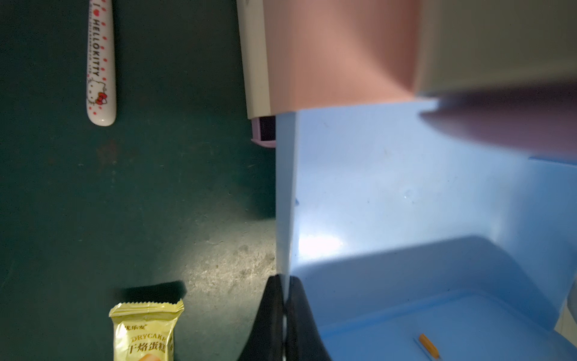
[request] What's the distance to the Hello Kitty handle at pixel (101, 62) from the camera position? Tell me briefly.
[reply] Roughly 13.7 cm.
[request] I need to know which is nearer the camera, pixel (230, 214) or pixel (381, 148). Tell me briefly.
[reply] Should be pixel (381, 148).
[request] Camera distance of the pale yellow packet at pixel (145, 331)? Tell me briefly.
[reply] Estimated at 16.8 cm.
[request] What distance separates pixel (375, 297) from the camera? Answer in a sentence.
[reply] It's roughly 18.4 cm from the lens.
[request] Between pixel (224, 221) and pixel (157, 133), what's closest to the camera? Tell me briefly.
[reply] Pixel (157, 133), I think.
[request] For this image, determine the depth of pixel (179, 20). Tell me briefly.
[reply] 15.1 cm from the camera.
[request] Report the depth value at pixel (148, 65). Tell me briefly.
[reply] 15.0 cm or so.
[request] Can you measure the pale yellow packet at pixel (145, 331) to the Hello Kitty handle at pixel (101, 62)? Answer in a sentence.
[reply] I'd say 19.6 cm.
